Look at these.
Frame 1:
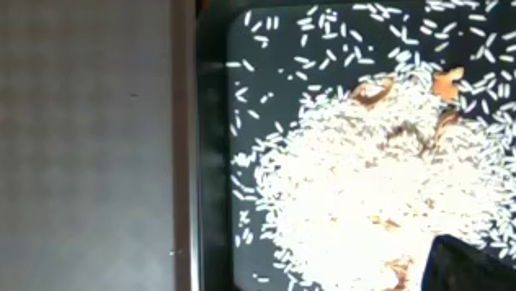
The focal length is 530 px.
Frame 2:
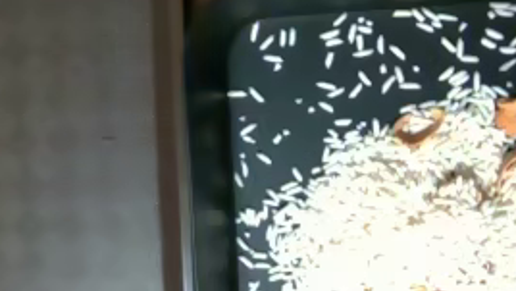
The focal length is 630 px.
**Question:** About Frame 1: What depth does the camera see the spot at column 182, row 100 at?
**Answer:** Its depth is about 26.4 cm.

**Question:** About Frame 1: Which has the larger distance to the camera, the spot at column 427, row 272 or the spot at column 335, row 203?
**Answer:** The spot at column 335, row 203 is further away.

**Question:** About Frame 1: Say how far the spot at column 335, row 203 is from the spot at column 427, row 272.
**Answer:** About 16.4 cm.

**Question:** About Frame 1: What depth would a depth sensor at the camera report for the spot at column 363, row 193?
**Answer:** I'd estimate 26.8 cm.

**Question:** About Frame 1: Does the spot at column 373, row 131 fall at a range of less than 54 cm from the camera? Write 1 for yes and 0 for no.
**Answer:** 1

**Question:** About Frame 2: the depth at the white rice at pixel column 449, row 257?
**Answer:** The depth is 23.7 cm.

